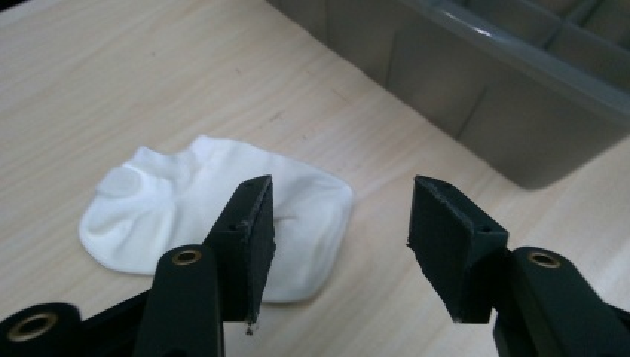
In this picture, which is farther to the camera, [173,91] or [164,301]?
[173,91]

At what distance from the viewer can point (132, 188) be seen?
18.2 cm

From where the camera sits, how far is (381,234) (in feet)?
0.579

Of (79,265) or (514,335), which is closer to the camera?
(514,335)

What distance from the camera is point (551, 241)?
6.77 inches

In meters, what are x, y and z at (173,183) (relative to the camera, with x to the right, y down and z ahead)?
(-0.081, 0.003, 0.183)

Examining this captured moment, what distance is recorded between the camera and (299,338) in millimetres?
154

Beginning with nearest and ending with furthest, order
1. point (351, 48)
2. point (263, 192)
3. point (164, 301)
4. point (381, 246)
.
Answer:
point (164, 301) < point (263, 192) < point (381, 246) < point (351, 48)

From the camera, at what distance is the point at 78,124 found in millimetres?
220

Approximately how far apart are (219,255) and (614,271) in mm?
200

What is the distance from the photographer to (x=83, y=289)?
16.8cm

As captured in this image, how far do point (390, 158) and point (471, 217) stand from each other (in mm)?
126

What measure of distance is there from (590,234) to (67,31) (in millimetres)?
397

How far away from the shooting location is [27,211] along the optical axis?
19.0 centimetres

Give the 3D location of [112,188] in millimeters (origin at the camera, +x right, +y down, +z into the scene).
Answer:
(-115, 5, 182)

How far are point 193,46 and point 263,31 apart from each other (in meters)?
0.056

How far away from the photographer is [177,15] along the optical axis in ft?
0.889
